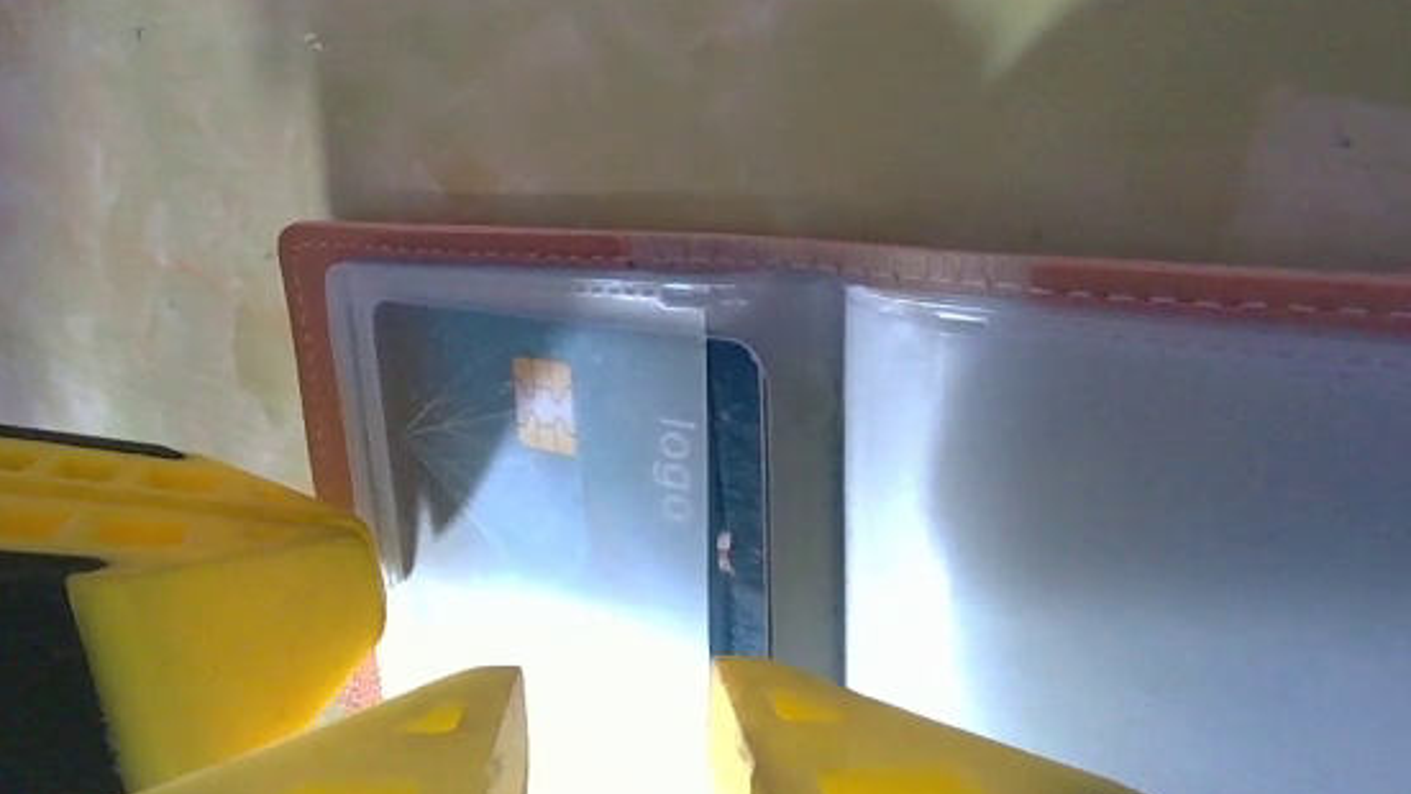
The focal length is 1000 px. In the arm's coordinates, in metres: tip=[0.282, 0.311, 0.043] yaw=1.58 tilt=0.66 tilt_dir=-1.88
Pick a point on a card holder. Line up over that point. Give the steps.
Card holder: at (846, 277)
Spot straight below the gripper: (754, 592)
Offset right in the image ~ 0.010 m
Offset up in the image ~ 0.038 m
Image right, in the arm's axes = (cos(yaw), sin(yaw)) = (cos(1.58), sin(1.58)) = (-0.009, 1.000)
Image up, in the arm's axes = (-sin(yaw), cos(yaw)) = (-1.000, -0.009)
Move = offset right * image right + offset up * image up = 0.010 * (-0.009, 1.000) + 0.038 * (-1.000, -0.009) = (-0.038, 0.010) m
Target = tip + move = (0.282, 0.311) + (-0.038, 0.010) = (0.244, 0.321) m
Length of the move = sqrt((-0.038)**2 + 0.010**2) = 0.039 m
Lined up before the move (within 0.02 m)? 0.039 >= 0.02, so no
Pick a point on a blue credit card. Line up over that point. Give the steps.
Blue credit card: at (567, 446)
Spot straight below the gripper: (754, 592)
Offset right in the image ~ -0.025 m
Offset up in the image ~ 0.013 m
Image right, in the arm's axes = (cos(yaw), sin(yaw)) = (cos(1.58), sin(1.58)) = (-0.009, 1.000)
Image up, in the arm's axes = (-sin(yaw), cos(yaw)) = (-1.000, -0.009)
Move = offset right * image right + offset up * image up = -0.025 * (-0.009, 1.000) + 0.013 * (-1.000, -0.009) = (-0.013, -0.025) m
Target = tip + move = (0.282, 0.311) + (-0.013, -0.025) = (0.269, 0.286) m
Length of the move = sqrt((-0.013)**2 + (-0.025)**2) = 0.028 m
Lined up before the move (within 0.02 m)? 0.028 >= 0.02, so no
